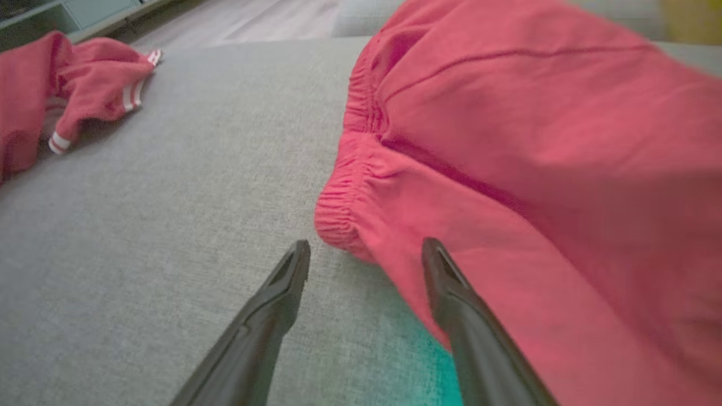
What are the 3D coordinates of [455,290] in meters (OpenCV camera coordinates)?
(0.027, 0.018, 0.078)

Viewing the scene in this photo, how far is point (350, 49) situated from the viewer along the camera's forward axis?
0.264 metres

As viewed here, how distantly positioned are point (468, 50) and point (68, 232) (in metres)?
0.232

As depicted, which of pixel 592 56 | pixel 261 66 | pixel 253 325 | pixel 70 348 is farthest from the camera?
pixel 261 66

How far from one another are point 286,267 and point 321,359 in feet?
0.130

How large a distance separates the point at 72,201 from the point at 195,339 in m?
0.148

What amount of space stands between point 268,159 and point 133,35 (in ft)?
8.497

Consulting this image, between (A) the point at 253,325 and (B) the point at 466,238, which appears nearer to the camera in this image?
(A) the point at 253,325

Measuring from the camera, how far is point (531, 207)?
101mm

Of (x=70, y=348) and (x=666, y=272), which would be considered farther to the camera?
(x=70, y=348)

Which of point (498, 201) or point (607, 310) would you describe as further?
point (498, 201)

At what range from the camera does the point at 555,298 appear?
88 mm

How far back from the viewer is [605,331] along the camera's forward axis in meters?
0.084

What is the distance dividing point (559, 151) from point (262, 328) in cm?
10.3

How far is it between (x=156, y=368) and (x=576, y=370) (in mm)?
152

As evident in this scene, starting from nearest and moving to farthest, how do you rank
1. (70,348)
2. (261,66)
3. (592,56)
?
(592,56) < (70,348) < (261,66)

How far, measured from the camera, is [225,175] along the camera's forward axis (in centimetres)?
16.4

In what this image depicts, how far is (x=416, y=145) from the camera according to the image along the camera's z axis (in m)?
0.119

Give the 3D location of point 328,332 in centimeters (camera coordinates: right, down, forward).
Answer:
(-1.3, 4.2, 10.8)

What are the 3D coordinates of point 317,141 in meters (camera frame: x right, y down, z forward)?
(-0.027, -0.052, 0.171)

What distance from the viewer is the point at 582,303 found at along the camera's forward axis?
87 millimetres

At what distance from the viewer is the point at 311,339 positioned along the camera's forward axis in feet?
0.354

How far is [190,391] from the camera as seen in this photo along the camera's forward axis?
0.182ft
